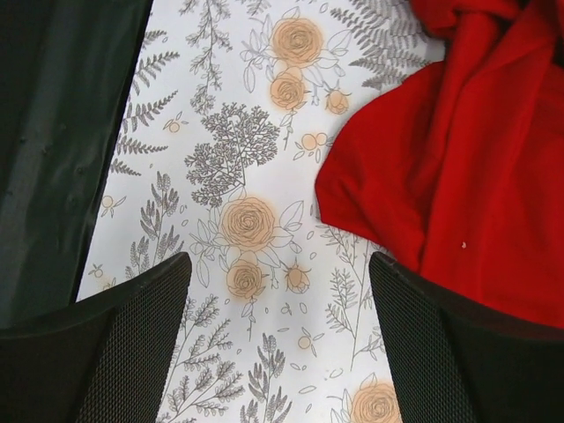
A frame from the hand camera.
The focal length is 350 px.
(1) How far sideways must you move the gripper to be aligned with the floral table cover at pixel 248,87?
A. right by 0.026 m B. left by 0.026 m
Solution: B. left by 0.026 m
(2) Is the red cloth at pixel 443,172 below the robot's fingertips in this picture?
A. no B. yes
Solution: A. no
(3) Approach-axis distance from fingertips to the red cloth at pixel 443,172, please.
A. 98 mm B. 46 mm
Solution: A. 98 mm
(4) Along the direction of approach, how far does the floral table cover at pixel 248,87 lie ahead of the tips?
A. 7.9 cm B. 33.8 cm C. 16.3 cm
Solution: C. 16.3 cm
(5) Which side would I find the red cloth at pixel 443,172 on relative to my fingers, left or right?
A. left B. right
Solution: B. right
